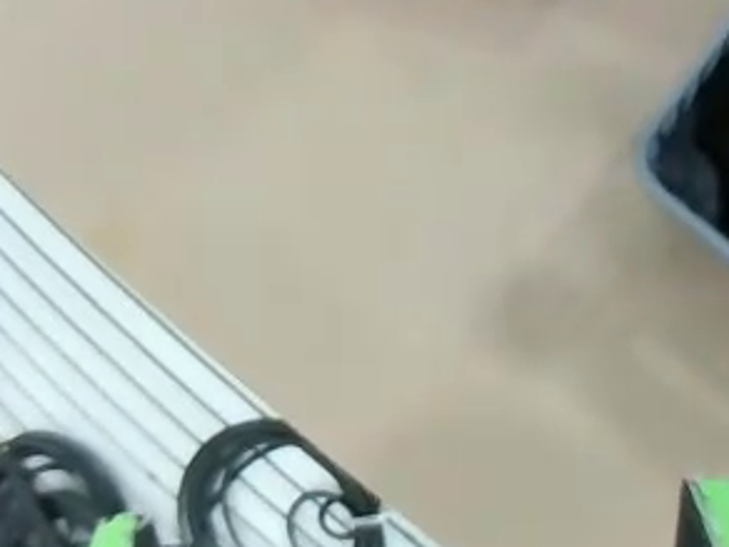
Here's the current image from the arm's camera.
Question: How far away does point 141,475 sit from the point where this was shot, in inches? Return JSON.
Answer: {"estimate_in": 31.1}

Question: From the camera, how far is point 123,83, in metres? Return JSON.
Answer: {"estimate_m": 0.601}

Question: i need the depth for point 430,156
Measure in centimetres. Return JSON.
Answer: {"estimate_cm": 54.7}

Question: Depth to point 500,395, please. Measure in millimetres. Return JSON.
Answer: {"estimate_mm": 548}

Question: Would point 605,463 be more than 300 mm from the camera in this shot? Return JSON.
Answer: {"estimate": true}

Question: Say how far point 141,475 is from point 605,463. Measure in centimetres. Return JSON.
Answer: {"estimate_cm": 43.9}

